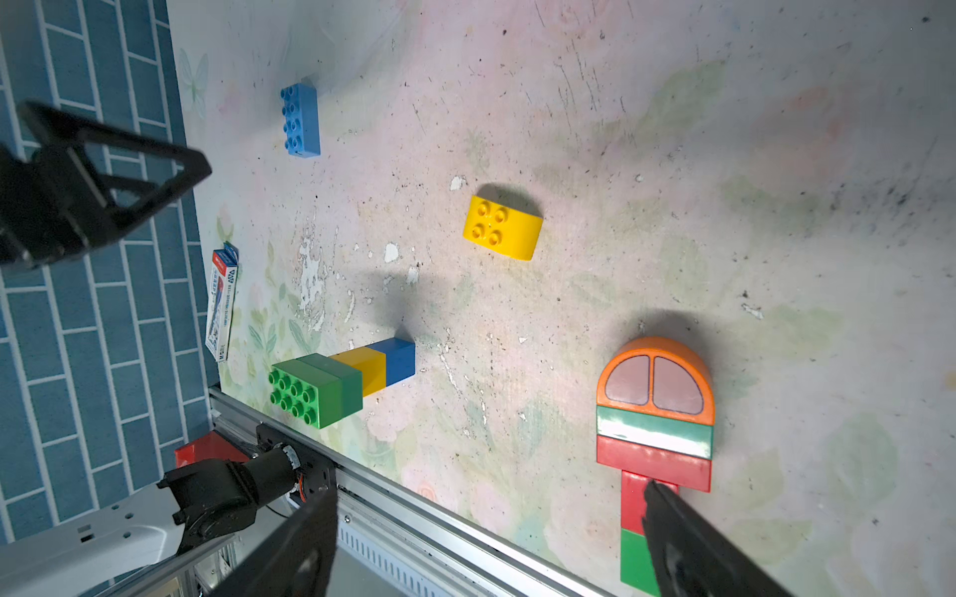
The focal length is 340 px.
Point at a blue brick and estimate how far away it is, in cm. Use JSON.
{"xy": [87, 367], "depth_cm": 53.6}
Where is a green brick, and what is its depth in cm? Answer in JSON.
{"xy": [350, 376], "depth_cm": 26.4}
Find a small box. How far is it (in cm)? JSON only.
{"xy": [224, 255], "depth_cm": 54.2}
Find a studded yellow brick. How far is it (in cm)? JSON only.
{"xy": [502, 229], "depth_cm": 24.9}
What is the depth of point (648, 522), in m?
0.09
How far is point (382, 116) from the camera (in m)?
0.33
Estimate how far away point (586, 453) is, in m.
0.26
